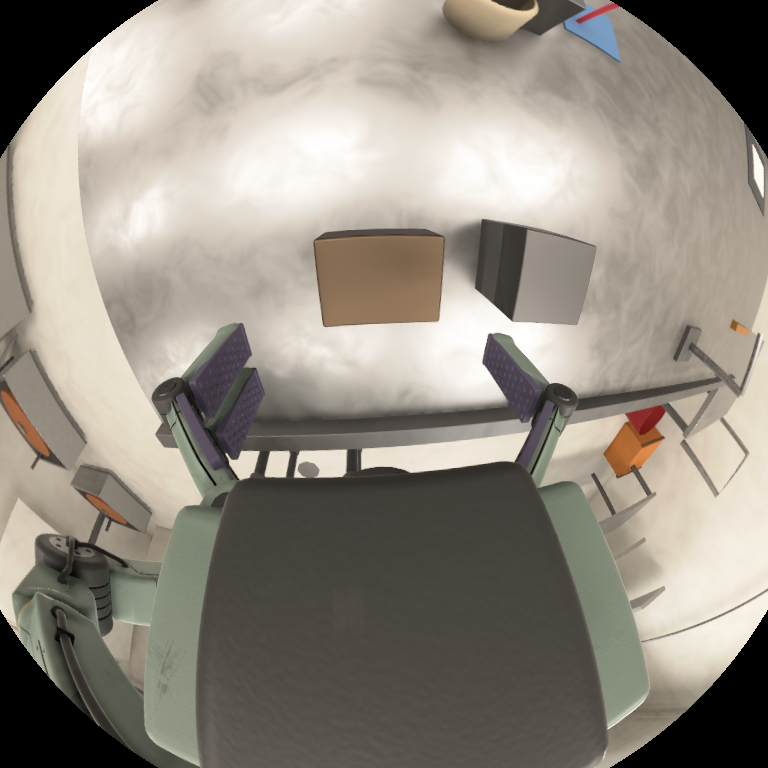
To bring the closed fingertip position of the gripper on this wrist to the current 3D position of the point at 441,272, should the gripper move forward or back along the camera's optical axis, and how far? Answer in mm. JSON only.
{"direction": "forward", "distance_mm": 26}

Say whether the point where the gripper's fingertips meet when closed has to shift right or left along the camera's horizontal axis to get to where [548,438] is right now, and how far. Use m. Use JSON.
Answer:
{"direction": "right", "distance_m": 0.060}

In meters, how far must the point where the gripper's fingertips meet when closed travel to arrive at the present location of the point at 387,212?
0.174

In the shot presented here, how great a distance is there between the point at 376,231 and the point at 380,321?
2.45 inches

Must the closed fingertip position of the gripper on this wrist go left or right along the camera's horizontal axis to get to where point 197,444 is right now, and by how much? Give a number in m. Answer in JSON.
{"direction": "left", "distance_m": 0.041}

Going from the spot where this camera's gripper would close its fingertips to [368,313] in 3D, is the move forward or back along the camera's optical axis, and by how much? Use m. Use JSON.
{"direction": "forward", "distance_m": 0.040}

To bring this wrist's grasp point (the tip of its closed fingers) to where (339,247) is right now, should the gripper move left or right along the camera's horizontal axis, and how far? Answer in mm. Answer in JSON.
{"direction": "left", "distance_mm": 19}

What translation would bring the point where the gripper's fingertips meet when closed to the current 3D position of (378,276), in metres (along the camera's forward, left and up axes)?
(0.025, -0.004, 0.051)

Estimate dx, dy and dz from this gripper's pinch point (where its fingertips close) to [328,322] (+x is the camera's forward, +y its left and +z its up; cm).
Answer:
(4.2, 3.0, 2.5)

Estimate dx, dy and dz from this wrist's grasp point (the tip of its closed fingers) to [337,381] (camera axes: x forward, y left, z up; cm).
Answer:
(20.8, 5.2, -1.3)

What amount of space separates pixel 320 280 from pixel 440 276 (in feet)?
0.248

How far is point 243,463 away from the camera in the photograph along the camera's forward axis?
178.8 centimetres

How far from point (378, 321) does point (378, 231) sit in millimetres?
62

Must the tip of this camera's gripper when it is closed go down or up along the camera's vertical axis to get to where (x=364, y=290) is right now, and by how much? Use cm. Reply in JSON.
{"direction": "up", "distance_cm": 4.3}

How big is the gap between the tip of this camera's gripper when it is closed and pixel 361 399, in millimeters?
233

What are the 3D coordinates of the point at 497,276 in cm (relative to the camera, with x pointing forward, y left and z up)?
(21.7, -10.4, 9.8)

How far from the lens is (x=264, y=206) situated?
8.02 inches

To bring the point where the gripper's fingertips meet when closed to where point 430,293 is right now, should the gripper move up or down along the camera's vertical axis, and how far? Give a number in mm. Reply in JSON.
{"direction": "up", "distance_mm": 43}

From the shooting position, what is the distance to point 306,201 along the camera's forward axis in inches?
8.15

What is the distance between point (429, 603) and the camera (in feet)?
0.046
